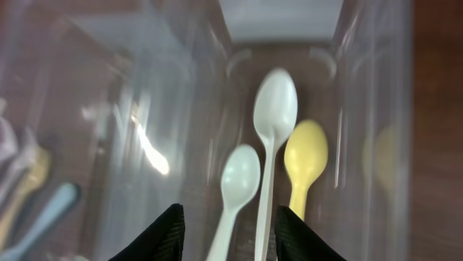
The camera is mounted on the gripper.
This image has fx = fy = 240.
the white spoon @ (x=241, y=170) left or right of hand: Right.
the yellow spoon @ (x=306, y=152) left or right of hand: Right.
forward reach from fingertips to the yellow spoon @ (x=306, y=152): 8 centimetres.
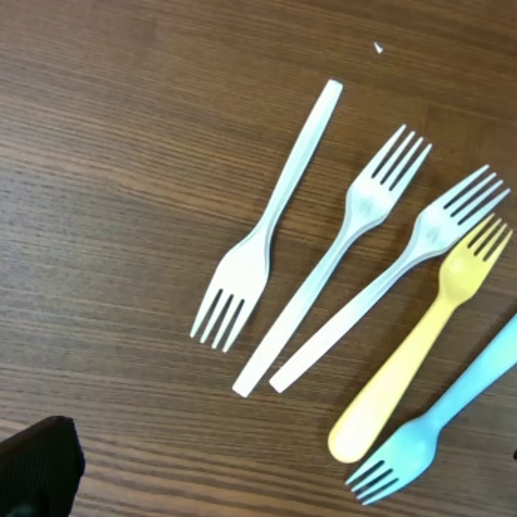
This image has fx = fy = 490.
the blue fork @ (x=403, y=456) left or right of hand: Right.
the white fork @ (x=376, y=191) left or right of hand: Right.
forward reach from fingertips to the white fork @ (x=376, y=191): 20 centimetres.
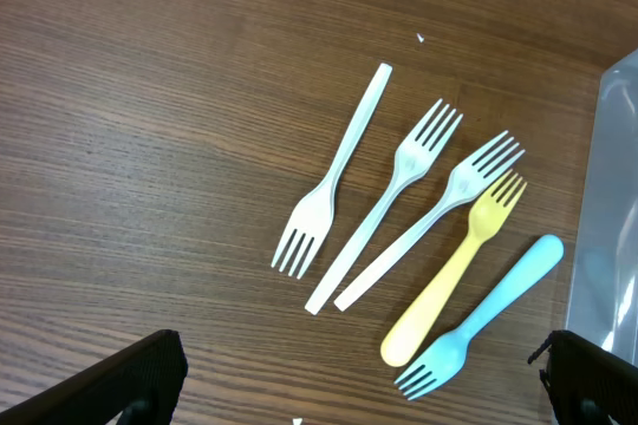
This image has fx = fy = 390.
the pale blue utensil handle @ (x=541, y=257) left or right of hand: Right.
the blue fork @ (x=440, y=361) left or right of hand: Right.
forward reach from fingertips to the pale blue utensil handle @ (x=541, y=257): 16 centimetres.
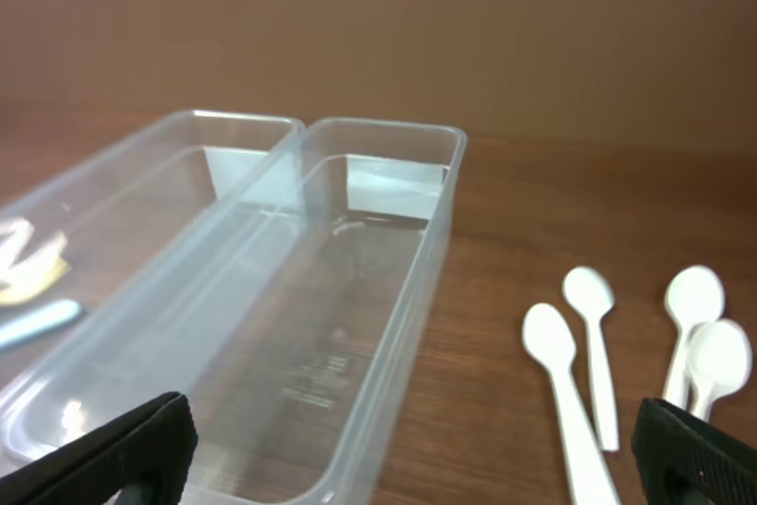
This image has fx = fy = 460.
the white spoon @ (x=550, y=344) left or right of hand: Right.
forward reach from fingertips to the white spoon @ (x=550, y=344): 19 centimetres.
